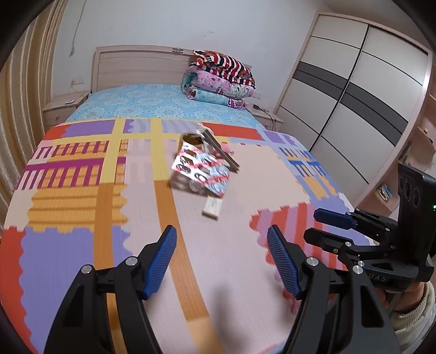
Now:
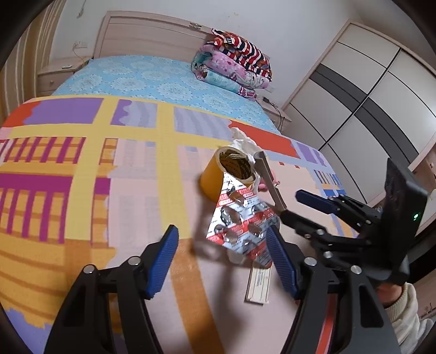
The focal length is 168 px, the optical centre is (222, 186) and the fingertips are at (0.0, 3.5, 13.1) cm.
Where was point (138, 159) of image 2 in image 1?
[140, 147]
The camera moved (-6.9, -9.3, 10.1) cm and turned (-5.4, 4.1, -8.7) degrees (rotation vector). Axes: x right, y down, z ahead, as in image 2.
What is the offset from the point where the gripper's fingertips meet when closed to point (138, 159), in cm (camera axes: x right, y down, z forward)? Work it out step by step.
Match in image 1: (140, 147)
Lens distortion: too large to triangulate
Estimated depth ≈ 15.7 cm
Right of the camera ≈ -8.7 cm
Down from the camera ≈ -2.8 cm
Offset = (right, down, depth) − fingertips = (-8.7, -2.8, 15.7) − (0.0, 3.5, 13.1) = (-8.7, -6.3, 2.6) cm
Would closing now pinch that exact spot? no
